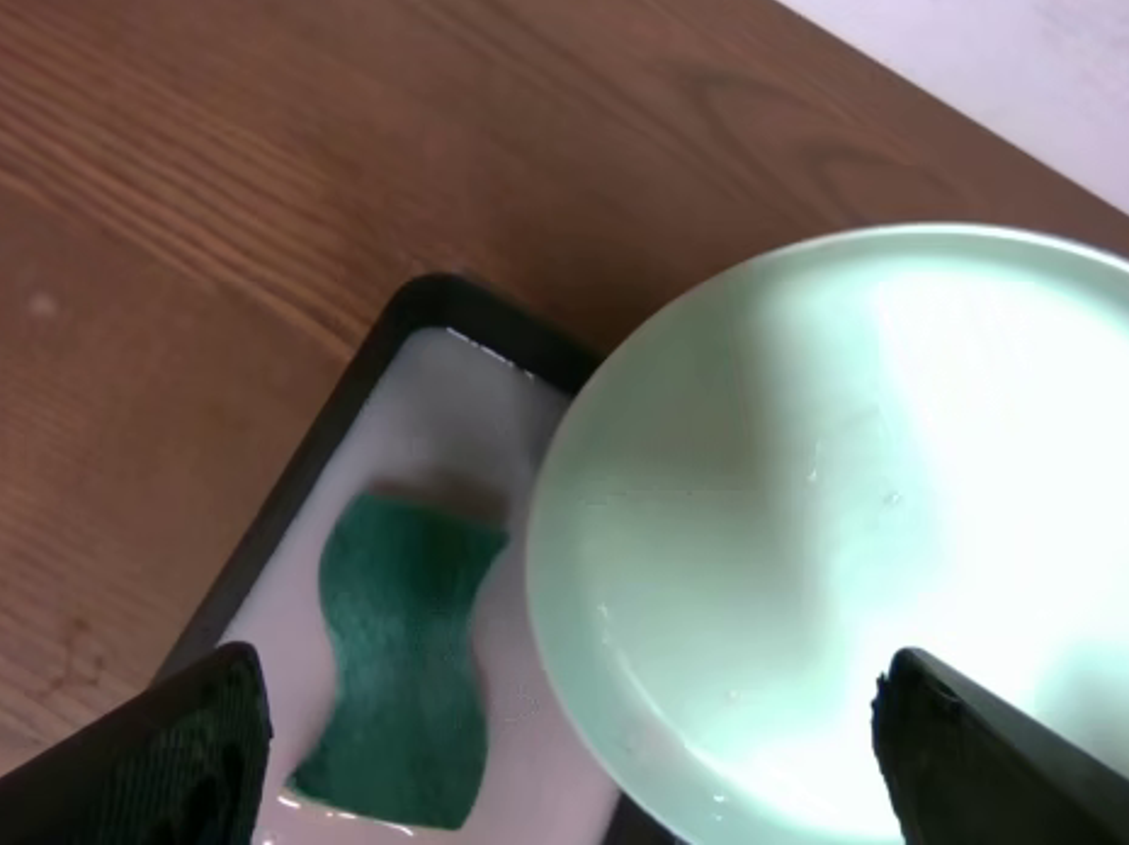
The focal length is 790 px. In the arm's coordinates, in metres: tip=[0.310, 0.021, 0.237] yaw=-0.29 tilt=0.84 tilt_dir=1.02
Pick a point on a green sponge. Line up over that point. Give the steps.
Green sponge: at (399, 758)
Going straight down, the gripper lands at: (401, 690)
Offset right in the picture ≈ 0.001 m
Offset up in the picture ≈ -0.023 m
Picture right, in the arm's axes = (cos(yaw), sin(yaw)) = (cos(-0.29), sin(-0.29)) = (0.958, -0.286)
Picture up, in the arm's axes = (-sin(yaw), cos(yaw)) = (0.286, 0.958)
Move = offset right · picture right + offset up · picture up = 0.001 · (0.958, -0.286) + (-0.023) · (0.286, 0.958) = (-0.006, -0.022) m
New position = tip + move = (0.310, 0.021) + (-0.006, -0.022) = (0.304, -0.001) m
Length of the move = √((-0.006)² + (-0.022)²) = 0.023 m
Lined up before moving (within 0.02 m)? 0.023 ≥ 0.02, so no
